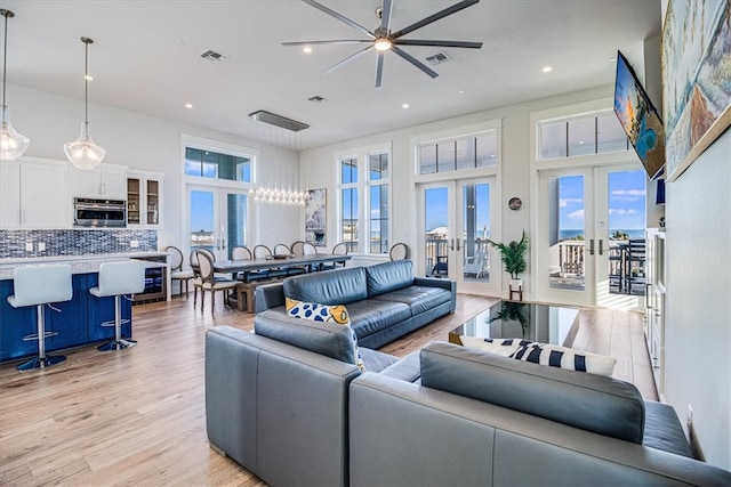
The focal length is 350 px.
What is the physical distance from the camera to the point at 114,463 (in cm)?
196

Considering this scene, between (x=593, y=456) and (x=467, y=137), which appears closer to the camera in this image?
(x=593, y=456)

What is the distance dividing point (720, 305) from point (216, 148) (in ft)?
27.2

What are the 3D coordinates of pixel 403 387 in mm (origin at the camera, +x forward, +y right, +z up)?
(1348, 145, -547)

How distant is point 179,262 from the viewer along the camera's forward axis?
6.93 metres

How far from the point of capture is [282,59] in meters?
4.55

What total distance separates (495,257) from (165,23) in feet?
19.8

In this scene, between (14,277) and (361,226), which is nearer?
(14,277)

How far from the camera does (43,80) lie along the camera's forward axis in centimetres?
513

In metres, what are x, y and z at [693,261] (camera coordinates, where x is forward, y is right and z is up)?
(1.47, 1.36, -0.08)

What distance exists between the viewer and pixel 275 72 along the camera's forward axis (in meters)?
4.91

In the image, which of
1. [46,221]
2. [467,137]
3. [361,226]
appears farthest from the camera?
[361,226]

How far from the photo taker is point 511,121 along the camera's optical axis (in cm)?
634

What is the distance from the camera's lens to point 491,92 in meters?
5.74

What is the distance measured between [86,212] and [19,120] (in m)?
1.57

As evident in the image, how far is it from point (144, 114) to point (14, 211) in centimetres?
262

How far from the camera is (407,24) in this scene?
3920mm

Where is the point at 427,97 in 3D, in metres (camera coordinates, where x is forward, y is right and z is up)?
(5.92, 1.04, 2.44)

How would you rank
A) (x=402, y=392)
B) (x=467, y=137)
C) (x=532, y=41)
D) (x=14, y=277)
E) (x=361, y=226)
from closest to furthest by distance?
(x=402, y=392), (x=14, y=277), (x=532, y=41), (x=467, y=137), (x=361, y=226)

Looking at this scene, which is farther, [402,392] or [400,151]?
[400,151]

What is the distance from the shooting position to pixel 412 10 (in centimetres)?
361

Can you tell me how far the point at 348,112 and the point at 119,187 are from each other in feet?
13.8

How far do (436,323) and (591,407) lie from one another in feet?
12.3
